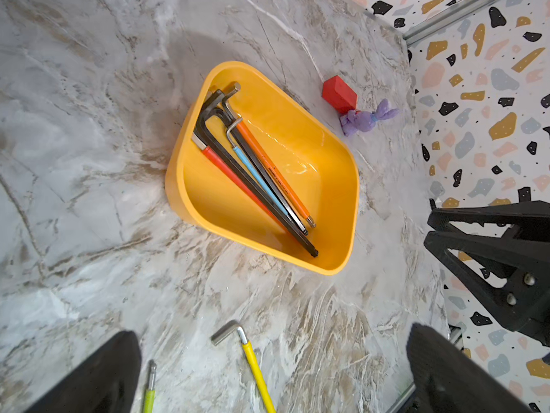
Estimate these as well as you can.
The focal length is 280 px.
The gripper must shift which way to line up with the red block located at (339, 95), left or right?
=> Right!
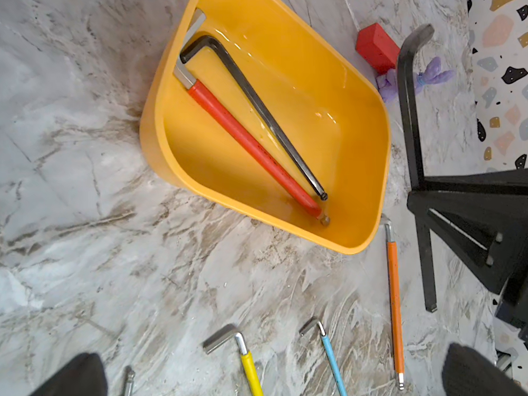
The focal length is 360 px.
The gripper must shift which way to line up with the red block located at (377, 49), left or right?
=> Right!
